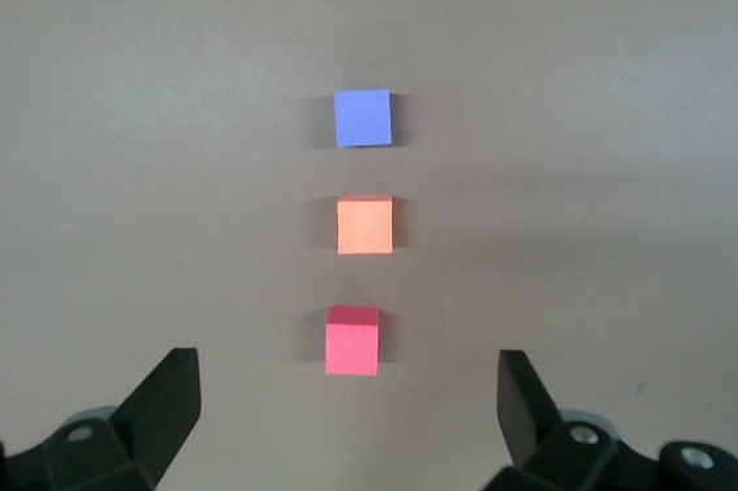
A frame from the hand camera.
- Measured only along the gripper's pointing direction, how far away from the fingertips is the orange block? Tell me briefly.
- The approach-axis offset between the TCP and the orange block is 410 millimetres.
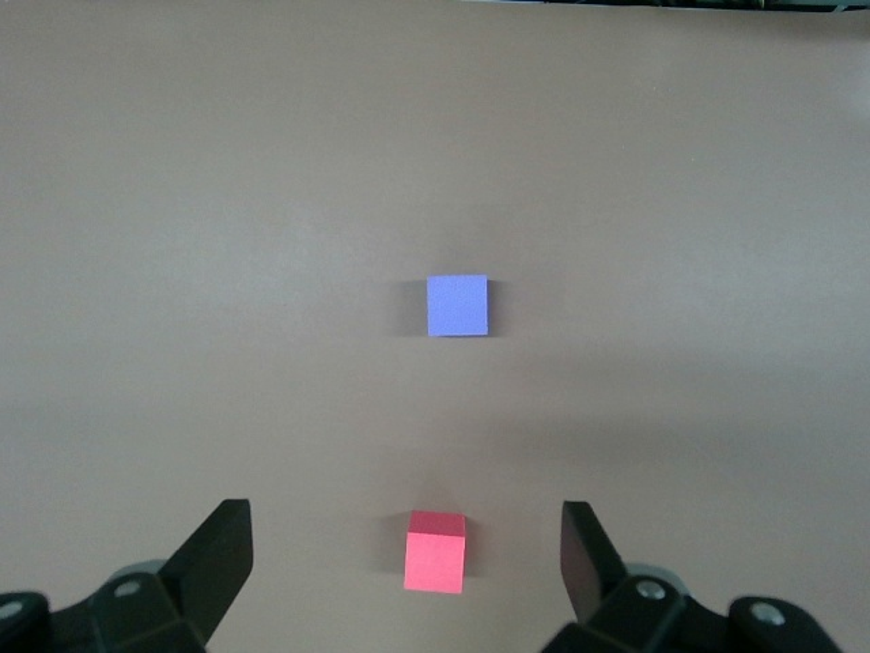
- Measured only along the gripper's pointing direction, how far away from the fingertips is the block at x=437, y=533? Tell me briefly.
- The approach-axis offset between the TCP and the block at x=437, y=533 is 373 millimetres.
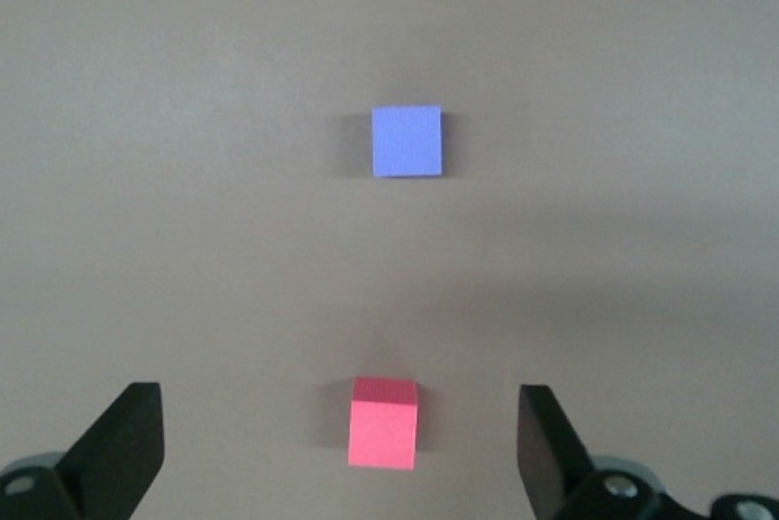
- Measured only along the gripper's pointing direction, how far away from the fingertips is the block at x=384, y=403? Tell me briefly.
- The approach-axis offset between the TCP and the block at x=384, y=403 is 375 millimetres.
